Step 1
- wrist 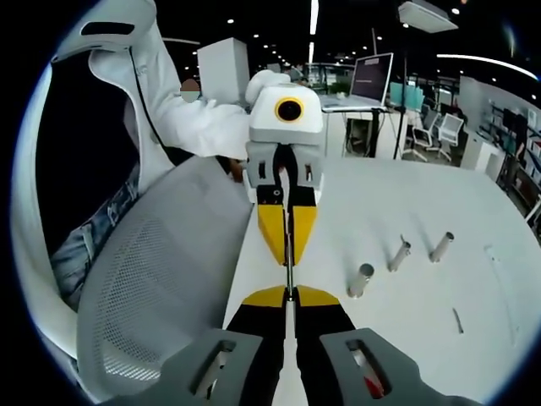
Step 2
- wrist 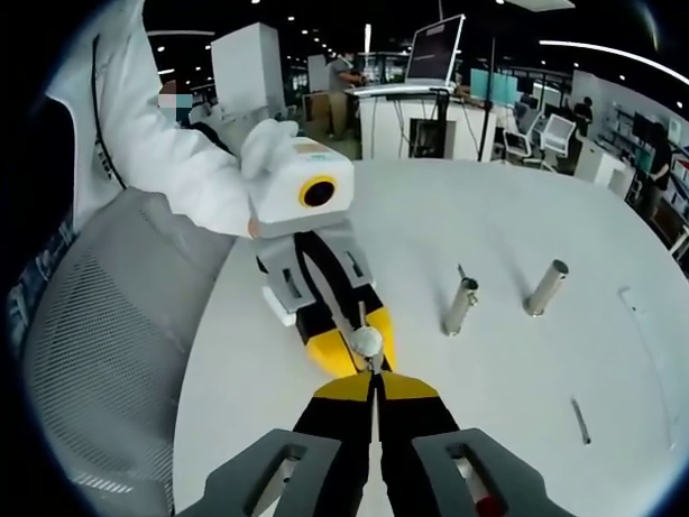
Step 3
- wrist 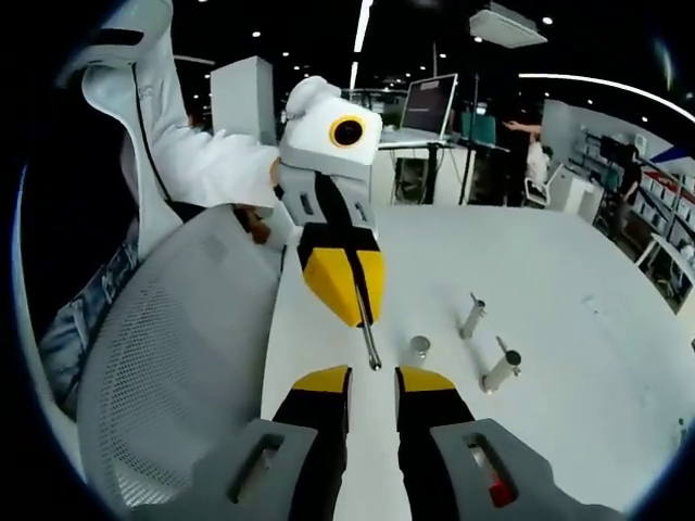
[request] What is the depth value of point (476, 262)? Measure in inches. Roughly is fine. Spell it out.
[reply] Sixteen inches.
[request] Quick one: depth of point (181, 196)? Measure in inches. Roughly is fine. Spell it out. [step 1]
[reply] Ten inches.
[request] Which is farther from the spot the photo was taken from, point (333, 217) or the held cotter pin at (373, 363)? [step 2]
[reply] Point (333, 217).
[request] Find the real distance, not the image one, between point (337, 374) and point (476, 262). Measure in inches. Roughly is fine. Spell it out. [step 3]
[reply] Fifteen inches.
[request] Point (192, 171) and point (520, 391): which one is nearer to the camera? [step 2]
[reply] Point (520, 391).
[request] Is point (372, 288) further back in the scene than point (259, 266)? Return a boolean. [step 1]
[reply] False
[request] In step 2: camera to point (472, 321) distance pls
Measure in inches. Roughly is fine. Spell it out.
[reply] Eight inches.
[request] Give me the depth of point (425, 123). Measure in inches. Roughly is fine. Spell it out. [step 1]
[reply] Seventy-four inches.
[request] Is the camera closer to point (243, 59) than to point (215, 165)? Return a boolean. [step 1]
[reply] False
